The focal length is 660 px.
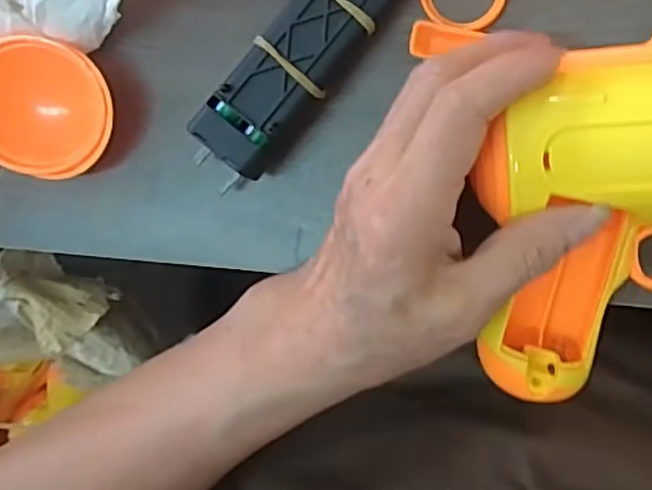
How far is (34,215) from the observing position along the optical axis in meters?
0.309

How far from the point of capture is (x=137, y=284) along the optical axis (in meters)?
0.382

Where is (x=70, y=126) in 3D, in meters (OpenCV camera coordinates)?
(-0.102, -0.051, 0.285)

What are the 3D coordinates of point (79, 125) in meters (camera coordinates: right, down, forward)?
(-0.099, -0.052, 0.284)

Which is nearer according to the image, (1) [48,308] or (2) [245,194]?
(2) [245,194]

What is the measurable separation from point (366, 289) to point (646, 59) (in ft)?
0.387

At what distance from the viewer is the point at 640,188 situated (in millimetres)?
196

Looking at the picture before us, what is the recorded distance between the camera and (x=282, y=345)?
0.236 meters

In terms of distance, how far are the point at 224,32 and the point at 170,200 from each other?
7.5 centimetres

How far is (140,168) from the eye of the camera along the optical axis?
295mm

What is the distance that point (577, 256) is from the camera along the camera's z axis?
241mm

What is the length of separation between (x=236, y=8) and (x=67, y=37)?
0.068m

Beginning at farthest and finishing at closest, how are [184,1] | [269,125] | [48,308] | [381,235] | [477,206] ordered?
[48,308], [184,1], [269,125], [477,206], [381,235]

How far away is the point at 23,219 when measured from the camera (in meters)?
0.310

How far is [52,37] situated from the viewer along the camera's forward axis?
279mm

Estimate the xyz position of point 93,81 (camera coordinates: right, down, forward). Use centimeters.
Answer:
(-9.2, -6.8, 27.7)

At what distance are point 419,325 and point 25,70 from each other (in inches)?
7.54

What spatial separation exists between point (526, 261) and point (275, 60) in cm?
12.3

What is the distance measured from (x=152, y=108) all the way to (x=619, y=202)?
198mm

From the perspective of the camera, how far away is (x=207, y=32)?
0.930ft

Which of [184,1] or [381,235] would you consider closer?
[381,235]

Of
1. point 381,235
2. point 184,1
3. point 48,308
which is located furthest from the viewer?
point 48,308
